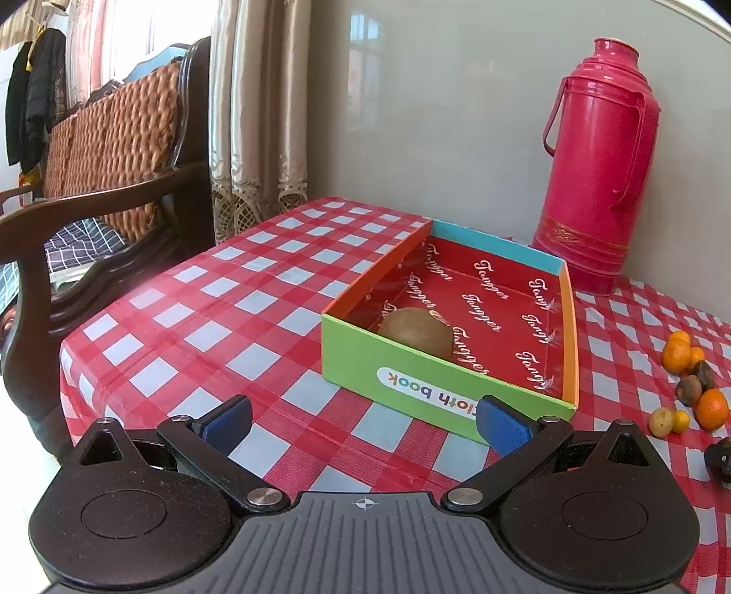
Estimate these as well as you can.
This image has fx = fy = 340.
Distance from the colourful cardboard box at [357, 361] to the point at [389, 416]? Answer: The 3D distance between the point at [389, 416] and the colourful cardboard box at [357, 361] comes to 44 mm.
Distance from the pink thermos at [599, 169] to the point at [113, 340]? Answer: The 3D distance between the point at [113, 340] and the pink thermos at [599, 169] comes to 552 mm.
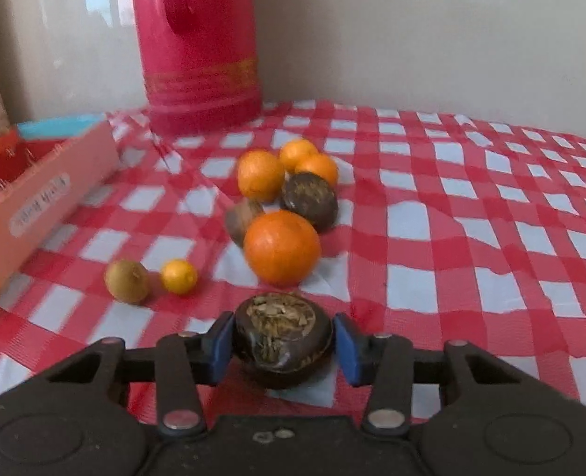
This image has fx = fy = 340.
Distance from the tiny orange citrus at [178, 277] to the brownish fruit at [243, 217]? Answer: The 3D distance between the brownish fruit at [243, 217] and the tiny orange citrus at [178, 277] comes to 52 mm.
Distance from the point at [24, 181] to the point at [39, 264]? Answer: The 3D distance between the point at [39, 264] and the point at [24, 181] comes to 64 mm.
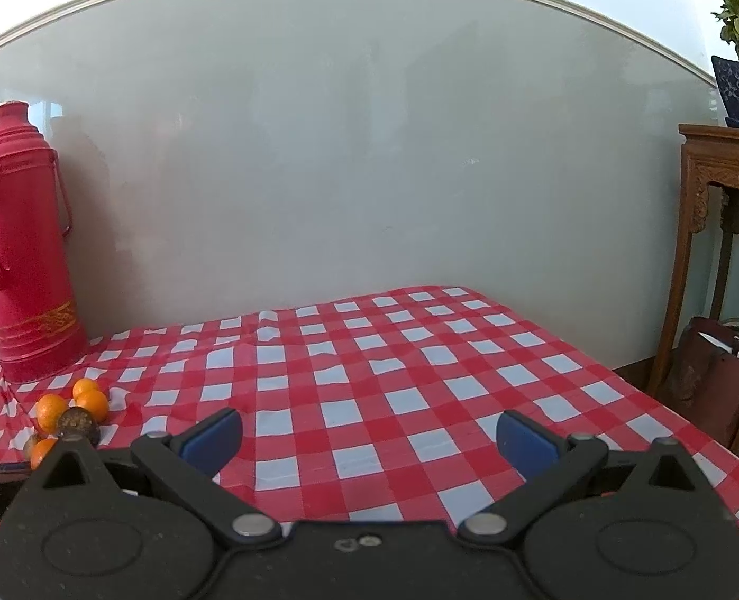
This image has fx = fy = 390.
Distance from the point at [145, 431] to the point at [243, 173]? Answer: The 3D distance between the point at [243, 173] and the point at [145, 431] comes to 360 mm.
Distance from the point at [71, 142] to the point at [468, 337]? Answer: The 3D distance between the point at [468, 337] and the point at [71, 142] comes to 607 mm.
